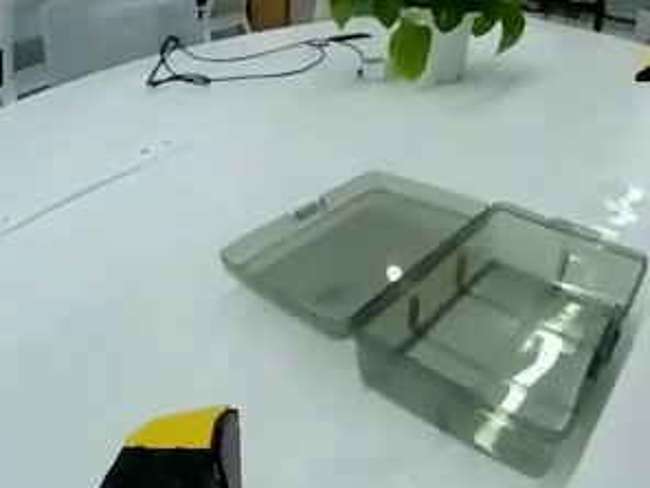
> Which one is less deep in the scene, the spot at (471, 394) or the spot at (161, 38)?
the spot at (471, 394)
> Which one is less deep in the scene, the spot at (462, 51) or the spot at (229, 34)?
the spot at (462, 51)
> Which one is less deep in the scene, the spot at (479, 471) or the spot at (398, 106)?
the spot at (479, 471)
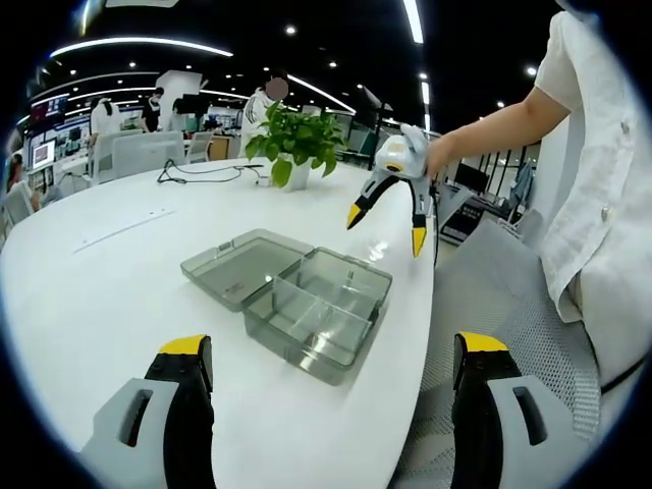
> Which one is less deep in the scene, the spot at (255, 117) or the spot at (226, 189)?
the spot at (226, 189)
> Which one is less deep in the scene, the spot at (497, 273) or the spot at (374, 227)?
the spot at (497, 273)
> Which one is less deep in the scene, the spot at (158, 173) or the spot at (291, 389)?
the spot at (291, 389)
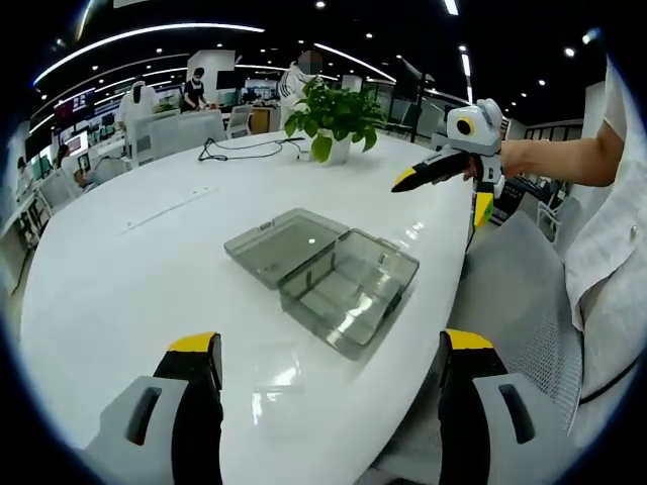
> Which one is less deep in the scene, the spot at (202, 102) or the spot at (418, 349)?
the spot at (418, 349)
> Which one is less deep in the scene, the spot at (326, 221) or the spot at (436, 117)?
the spot at (326, 221)
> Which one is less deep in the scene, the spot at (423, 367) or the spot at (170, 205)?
the spot at (423, 367)
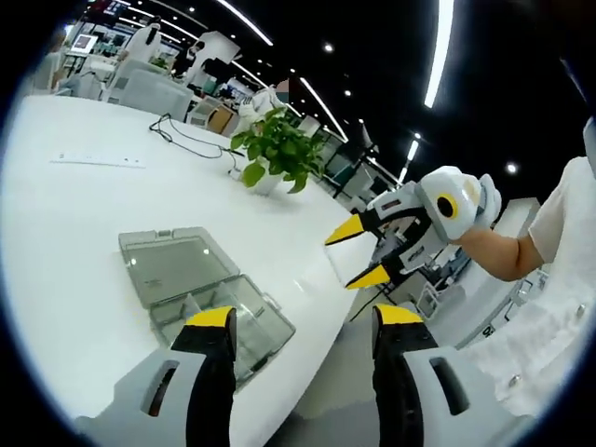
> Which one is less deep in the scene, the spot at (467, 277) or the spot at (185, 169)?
the spot at (185, 169)
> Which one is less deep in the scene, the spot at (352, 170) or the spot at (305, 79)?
the spot at (352, 170)
